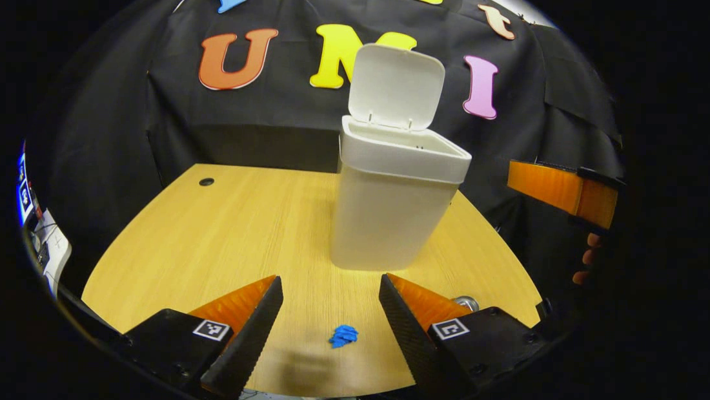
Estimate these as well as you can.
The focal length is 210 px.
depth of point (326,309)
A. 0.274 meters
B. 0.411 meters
A
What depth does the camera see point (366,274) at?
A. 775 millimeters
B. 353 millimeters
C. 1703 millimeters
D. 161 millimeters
B
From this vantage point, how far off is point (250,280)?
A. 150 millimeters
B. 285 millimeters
B
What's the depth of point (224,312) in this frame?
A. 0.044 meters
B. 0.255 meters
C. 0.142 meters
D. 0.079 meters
D
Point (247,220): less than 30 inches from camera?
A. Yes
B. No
A
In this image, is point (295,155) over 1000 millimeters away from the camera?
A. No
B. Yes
A
